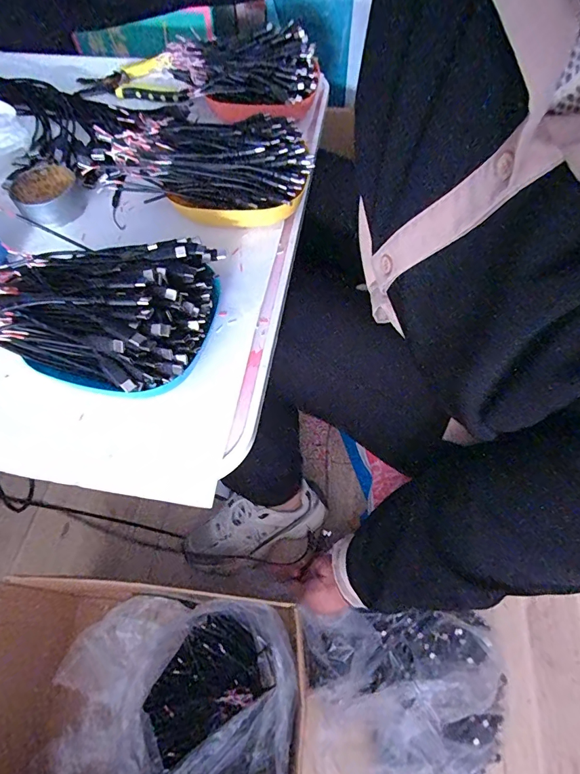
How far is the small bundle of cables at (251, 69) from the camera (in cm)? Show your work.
Edge pixels: (168, 71), (315, 47)
True size ≈ 17.1 cm
Size in the image = √((315 - 168)² + (71 - 47)²) = 149 px
Focal length ≈ 410 px
Depth = focal length · true size / size in the image = 410 · 17.1 / 149 = 47.1 cm
